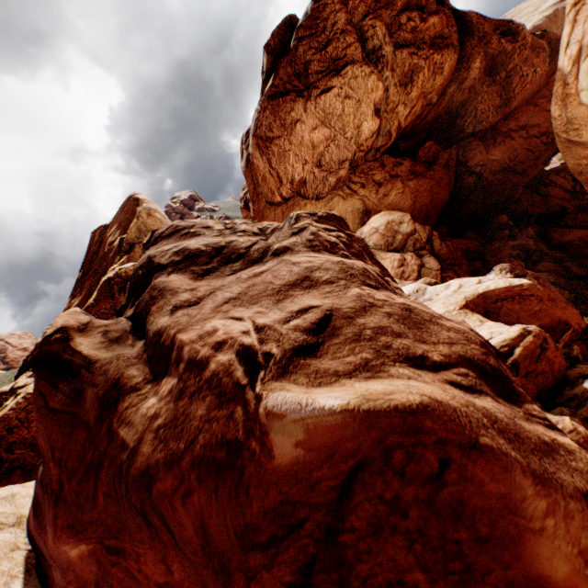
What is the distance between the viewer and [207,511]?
547 cm

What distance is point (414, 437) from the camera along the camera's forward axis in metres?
4.62

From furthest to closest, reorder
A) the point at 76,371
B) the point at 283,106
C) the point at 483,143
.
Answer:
1. the point at 483,143
2. the point at 283,106
3. the point at 76,371

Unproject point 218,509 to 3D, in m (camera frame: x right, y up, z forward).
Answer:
(-1.38, -3.93, 5.37)

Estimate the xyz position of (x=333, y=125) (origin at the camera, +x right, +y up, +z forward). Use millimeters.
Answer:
(3590, 15142, 26406)

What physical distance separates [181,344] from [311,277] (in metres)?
4.14

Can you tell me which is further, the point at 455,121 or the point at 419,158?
the point at 419,158

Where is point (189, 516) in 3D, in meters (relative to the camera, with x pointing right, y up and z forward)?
(-2.00, -4.28, 5.64)

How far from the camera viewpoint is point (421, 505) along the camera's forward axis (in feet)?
15.3

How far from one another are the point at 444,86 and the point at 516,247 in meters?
18.3

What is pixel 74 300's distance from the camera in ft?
90.3

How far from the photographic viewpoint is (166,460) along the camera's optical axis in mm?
5863

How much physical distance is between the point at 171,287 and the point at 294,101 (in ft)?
80.1

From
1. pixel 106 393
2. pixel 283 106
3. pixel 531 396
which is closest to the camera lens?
pixel 106 393

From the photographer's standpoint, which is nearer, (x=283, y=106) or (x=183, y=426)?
(x=183, y=426)

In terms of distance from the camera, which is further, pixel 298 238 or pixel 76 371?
pixel 298 238

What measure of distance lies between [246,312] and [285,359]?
2.01 metres

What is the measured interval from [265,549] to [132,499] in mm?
3148

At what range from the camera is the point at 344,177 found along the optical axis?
32.4 meters

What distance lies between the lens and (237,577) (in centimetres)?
534

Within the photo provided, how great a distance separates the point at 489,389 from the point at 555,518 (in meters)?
2.36

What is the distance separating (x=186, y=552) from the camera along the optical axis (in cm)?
608

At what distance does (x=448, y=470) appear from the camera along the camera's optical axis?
15.0 ft
